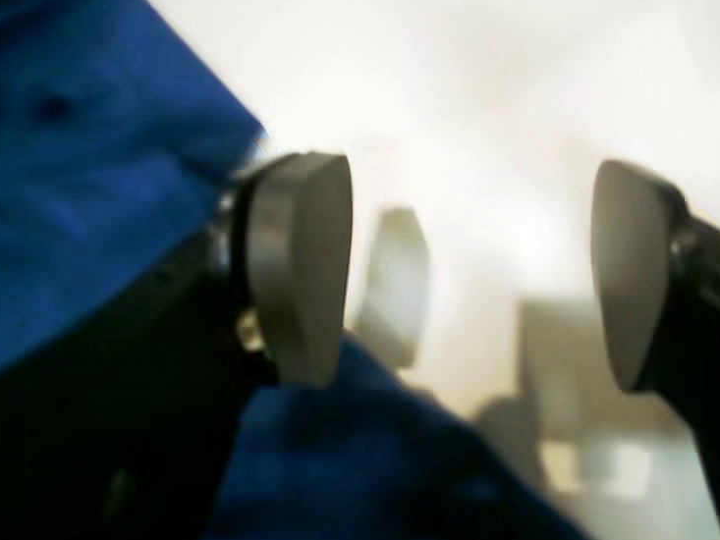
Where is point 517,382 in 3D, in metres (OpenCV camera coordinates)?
(0.043, 0.031, 0.144)

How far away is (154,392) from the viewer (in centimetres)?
7.2

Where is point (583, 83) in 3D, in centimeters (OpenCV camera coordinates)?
(6.3, -5.2, 14.0)

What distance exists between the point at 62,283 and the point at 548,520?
15.2cm

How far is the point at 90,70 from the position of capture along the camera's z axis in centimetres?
17.1

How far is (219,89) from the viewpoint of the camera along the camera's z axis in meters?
0.163

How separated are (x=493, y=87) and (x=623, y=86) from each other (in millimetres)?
37

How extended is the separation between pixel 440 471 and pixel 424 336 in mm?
36

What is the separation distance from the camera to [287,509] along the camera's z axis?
0.157 m

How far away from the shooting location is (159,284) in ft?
0.273

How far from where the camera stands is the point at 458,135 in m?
0.148

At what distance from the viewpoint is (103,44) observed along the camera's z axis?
0.170 meters

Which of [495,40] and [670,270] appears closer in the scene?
[670,270]

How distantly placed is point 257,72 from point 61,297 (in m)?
0.085

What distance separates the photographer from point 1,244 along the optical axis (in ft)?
0.579

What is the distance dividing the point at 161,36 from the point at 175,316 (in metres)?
0.122

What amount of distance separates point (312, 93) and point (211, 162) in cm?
3.5

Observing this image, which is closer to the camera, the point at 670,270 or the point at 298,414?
the point at 670,270

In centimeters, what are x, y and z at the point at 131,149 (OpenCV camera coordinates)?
(-6.4, -3.5, 17.0)

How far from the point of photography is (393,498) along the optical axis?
15.0cm
